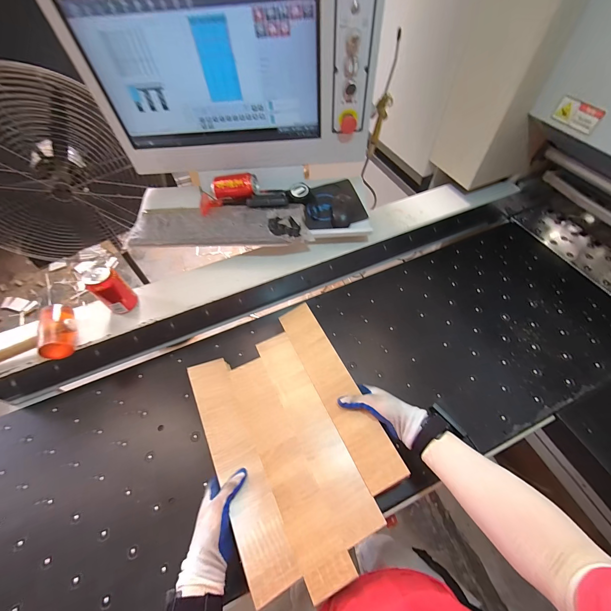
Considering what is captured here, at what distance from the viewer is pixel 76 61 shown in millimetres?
600

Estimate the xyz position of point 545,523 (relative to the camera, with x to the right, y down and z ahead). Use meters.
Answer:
(0.301, 0.273, 0.359)

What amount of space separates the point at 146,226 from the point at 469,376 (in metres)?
0.872

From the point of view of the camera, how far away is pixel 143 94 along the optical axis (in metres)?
0.652

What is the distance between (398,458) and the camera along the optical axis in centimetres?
49.4

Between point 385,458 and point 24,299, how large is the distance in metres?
2.616

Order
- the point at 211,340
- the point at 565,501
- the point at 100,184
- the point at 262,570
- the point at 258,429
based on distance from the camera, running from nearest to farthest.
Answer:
1. the point at 262,570
2. the point at 258,429
3. the point at 211,340
4. the point at 100,184
5. the point at 565,501

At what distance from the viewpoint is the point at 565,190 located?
2.610ft

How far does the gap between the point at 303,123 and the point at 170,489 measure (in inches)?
34.39

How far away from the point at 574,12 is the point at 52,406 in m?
1.365

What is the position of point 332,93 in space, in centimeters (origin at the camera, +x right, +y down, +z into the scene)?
(6.2, -48.4, 65.3)

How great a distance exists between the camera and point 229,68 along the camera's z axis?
0.615 m

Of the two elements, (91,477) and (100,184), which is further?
(100,184)

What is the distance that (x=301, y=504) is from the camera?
1.575 ft

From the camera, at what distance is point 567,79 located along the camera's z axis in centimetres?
60.2

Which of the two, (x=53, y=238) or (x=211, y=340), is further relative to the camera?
(x=53, y=238)

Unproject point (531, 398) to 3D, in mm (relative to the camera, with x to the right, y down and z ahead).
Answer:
(506, 209, 642)

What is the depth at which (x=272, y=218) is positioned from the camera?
0.727 m

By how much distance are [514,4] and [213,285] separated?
0.883 meters

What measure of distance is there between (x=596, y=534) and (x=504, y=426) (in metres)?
1.113

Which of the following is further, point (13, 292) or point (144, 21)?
point (13, 292)

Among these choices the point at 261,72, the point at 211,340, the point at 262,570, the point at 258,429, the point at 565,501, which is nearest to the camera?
the point at 262,570

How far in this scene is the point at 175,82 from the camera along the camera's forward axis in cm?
63.7
